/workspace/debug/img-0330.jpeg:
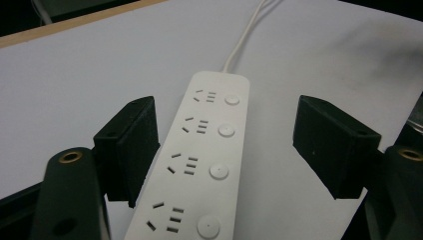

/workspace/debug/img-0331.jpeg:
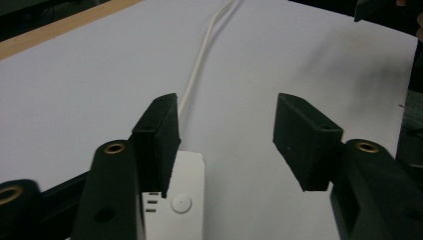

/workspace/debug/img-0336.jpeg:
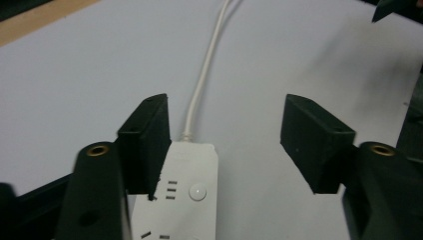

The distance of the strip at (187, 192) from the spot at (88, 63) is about 24.4 cm.
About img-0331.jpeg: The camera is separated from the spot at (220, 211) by 19.2 cm.
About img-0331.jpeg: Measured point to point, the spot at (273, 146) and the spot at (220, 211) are 9.1 cm apart.
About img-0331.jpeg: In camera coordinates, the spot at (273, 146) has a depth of 23.7 cm.
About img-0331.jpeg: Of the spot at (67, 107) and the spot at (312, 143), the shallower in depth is the spot at (312, 143).
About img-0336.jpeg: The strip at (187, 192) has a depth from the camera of 18.5 cm.
